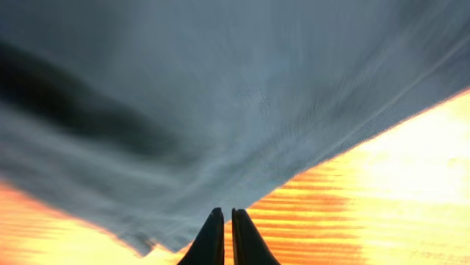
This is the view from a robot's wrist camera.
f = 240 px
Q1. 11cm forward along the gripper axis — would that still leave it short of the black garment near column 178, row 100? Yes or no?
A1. no

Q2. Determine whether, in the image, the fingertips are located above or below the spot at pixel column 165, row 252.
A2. above

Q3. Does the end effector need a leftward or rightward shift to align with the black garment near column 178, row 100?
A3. left

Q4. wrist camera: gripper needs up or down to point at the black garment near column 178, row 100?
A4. up

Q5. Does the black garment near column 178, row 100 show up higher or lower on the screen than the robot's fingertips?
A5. higher

